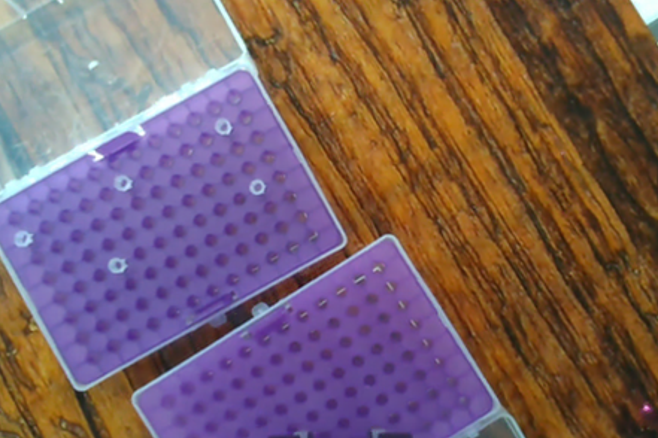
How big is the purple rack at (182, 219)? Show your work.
Actual span: about 12.1 cm
Edge pixels: (29, 302), (300, 154)
Apparent span = sqrt((300 - 29)^2 + (302 - 154)^2) = 309 px
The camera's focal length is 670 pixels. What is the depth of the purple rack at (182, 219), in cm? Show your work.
Distance = focal length * actual span / apparent span = 670 * 12.1 / 309 = 26.2 cm
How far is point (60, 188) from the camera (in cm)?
26.4
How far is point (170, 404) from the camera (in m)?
0.26
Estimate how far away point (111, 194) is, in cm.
26.3
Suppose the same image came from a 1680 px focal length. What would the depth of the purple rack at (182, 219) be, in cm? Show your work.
Distance = focal length * actual span / apparent span = 1680 * 12.1 / 309 = 65.8 cm
